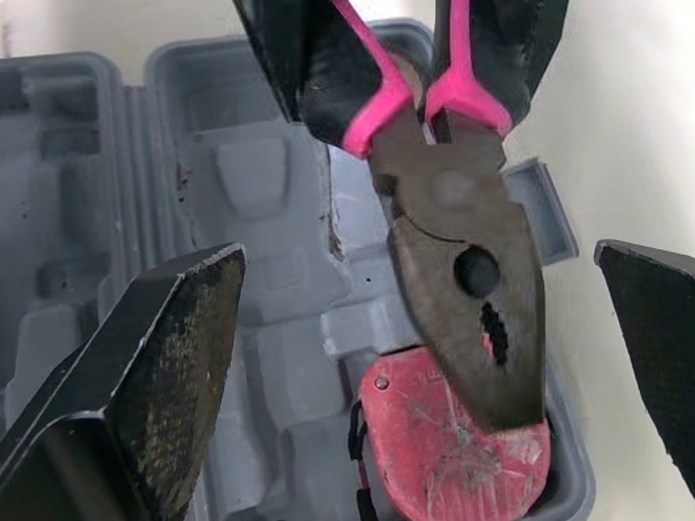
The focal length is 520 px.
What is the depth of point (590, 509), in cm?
15.8
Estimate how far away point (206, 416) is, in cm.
7.8
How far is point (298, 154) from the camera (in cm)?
19.7
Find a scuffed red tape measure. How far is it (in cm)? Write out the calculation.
Pixel: (460, 480)
Opposite edges: (360, 400), (532, 504)
Size in pixels = √((532 − 360)² + (504 − 400)²) = 201 px
Physical size ≈ 6.1 cm
Distance = focal length × physical size ÷ size in pixels = 520 × 6.1 ÷ 201 = 15.8 cm
